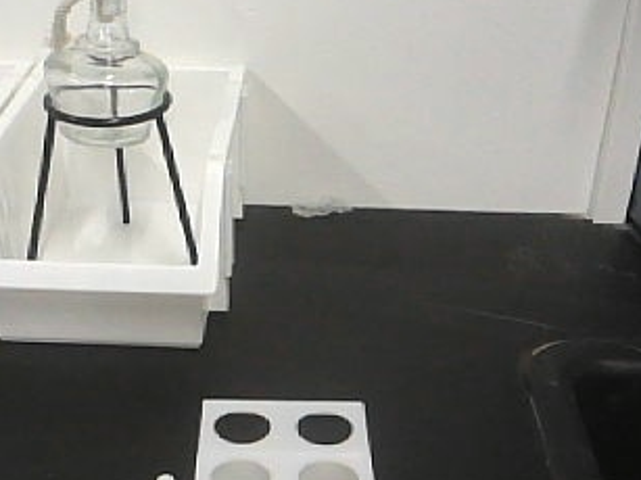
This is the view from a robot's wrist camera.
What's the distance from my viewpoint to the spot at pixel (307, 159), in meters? 0.815 m
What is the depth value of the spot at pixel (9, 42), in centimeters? 77.1 cm
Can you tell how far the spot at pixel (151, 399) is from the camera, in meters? 0.596 m
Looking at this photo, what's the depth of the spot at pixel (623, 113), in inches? 30.9 in
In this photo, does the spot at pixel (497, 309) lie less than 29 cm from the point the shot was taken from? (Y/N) N
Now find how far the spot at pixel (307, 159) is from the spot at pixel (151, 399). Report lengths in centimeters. 28.4 cm
